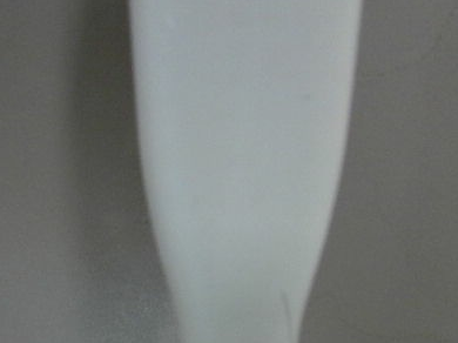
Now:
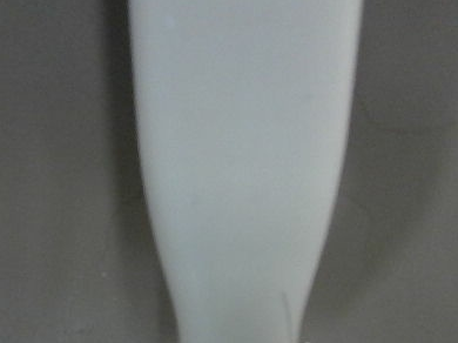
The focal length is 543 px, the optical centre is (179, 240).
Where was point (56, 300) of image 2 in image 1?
[132, 195]
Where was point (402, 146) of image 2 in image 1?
[372, 80]
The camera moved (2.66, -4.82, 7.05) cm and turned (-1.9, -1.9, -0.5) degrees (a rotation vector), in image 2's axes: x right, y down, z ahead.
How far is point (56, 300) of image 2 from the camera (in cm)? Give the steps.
Same point in image 1: (132, 195)
Lens distortion: small
With the camera's turn undone = (132, 195) rotated by (1.9, 1.9, 0.5) degrees = (150, 177)
Parallax in y = 177 - 300 = -123 px
Pixels from centre = 177 - 240 = -63 px
Depth = (focal length * move down - pixels from centre * move ahead) / parallax = (543 * (-4.82) - (-63) * 7.05) / (-123) = (-2617.26 - (-444.15)) / (-123) = -2173.11 / (-123) = 17.7 cm
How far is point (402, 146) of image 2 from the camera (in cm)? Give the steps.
Same point in image 1: (372, 80)
Lens distortion: small
With the camera's turn undone = (372, 80) rotated by (1.9, 1.9, 0.5) degrees = (396, 60)
Parallax in y = 60 - 146 = -86 px
Pixels from centre = 60 - 240 = -180 px
Depth = (focal length * move down - pixels from centre * move ahead) / parallax = (543 * (-4.82) - (-180) * 7.05) / (-86) = (-2617.26 - (-1269)) / (-86) = -1348.26 / (-86) = 15.7 cm
